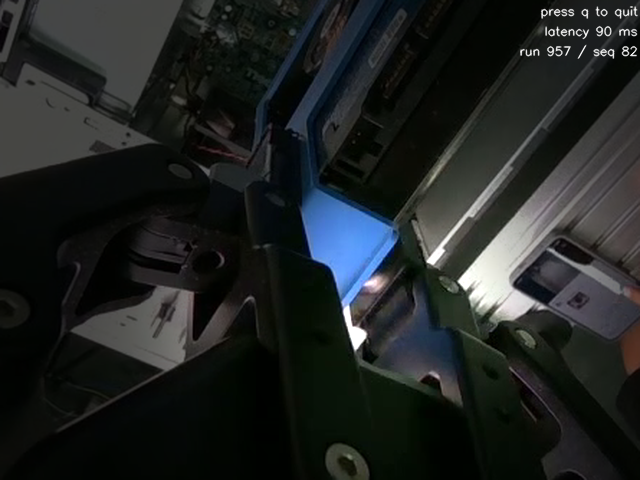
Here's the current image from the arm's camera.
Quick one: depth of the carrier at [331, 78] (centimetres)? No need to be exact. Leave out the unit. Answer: 16
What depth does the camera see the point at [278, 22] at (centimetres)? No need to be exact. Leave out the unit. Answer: 47
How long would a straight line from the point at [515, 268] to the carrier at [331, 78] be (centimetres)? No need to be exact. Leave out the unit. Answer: 52
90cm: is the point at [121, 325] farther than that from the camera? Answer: no
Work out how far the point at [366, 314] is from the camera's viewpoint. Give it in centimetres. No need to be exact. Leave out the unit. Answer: 14
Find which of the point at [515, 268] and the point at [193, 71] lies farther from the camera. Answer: point at [515, 268]
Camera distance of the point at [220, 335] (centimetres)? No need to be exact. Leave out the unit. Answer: 10
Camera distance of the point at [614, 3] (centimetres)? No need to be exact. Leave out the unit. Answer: 37
